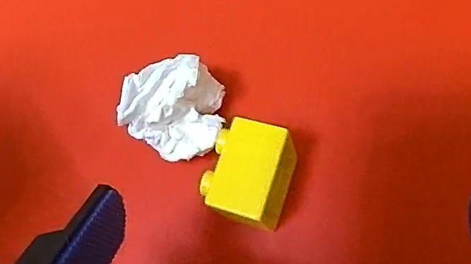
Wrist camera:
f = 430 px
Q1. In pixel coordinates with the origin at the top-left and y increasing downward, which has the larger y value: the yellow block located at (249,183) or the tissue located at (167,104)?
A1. The yellow block

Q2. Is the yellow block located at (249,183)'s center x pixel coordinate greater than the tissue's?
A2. Yes

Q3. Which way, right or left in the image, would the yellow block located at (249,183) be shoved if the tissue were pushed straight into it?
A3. Right

